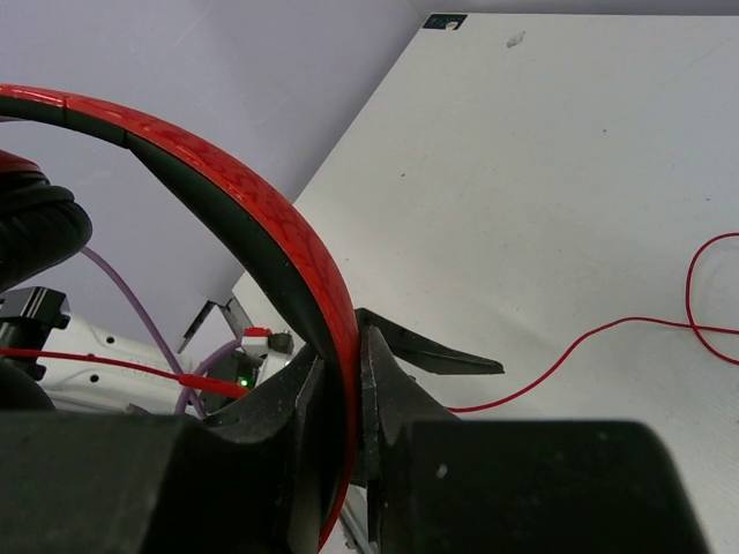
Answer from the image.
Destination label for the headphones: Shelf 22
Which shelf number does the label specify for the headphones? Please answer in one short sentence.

The label specifies shelf 22.

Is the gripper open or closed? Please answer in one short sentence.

The gripper is closed on an object.

What's the range from the camera to pixel (30, 488)?

0.031 metres

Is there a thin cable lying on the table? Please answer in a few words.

Yes, there is.

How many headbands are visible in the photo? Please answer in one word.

One

